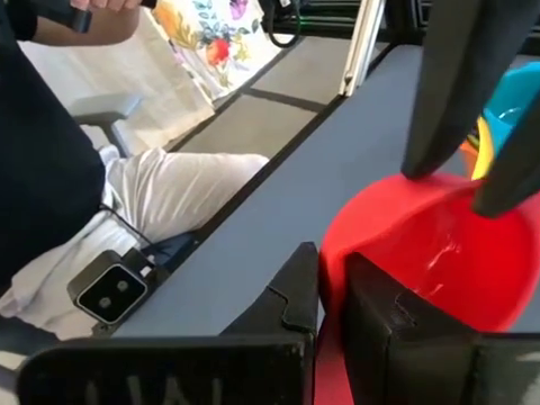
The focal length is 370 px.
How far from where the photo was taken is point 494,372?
3.5 cm

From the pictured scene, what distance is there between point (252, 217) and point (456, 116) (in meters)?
0.283

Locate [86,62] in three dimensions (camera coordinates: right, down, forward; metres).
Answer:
(-0.985, -0.753, 2.041)

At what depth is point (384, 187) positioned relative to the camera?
0.322 feet

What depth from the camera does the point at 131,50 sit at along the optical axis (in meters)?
2.138

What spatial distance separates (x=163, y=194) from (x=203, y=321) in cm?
69.3

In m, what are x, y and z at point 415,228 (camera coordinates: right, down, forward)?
(0.044, 0.008, 0.109)

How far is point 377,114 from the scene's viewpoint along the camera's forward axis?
38.1 centimetres

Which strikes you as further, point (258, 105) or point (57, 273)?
point (258, 105)

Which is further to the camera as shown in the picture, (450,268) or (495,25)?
(450,268)

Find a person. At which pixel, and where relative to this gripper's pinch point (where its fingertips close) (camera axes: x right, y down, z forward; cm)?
(42,169), offset (-47.3, -8.4, 66.0)

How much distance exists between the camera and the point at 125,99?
98.8 cm

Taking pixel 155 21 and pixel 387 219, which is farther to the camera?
pixel 155 21

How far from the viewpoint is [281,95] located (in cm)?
226.5

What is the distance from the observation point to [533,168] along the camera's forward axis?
0.273 ft

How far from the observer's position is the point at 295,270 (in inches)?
3.36

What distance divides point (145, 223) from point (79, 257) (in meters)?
0.167

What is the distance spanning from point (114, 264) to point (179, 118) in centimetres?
229.3

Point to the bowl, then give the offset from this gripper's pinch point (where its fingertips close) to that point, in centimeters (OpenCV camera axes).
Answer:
(448, 264), offset (3.9, 0.3, 0.8)
